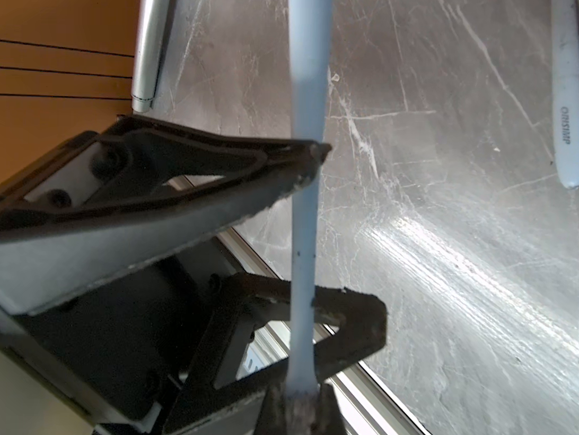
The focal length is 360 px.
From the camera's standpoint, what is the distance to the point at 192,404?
0.122 metres

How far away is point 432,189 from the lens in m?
0.247

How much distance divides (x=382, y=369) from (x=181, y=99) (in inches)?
15.35

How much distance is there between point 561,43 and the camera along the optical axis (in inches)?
6.95

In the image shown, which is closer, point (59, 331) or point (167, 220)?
point (167, 220)

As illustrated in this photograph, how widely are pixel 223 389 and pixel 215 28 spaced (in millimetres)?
379

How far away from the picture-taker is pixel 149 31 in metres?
0.458

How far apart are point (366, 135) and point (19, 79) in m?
0.550

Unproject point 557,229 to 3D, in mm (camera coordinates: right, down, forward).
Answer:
(152, 6, 198)

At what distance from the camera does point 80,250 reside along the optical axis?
0.083m

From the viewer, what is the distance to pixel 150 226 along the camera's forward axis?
82 millimetres

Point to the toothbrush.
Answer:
[305,54]

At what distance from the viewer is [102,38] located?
1.888 ft

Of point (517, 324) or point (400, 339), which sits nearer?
point (517, 324)

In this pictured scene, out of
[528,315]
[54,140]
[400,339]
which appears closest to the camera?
[528,315]

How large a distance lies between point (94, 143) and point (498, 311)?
0.241 metres

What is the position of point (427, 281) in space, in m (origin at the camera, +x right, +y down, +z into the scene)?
(0.102, 0.044, 0.262)

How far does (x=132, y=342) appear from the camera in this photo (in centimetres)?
12.2
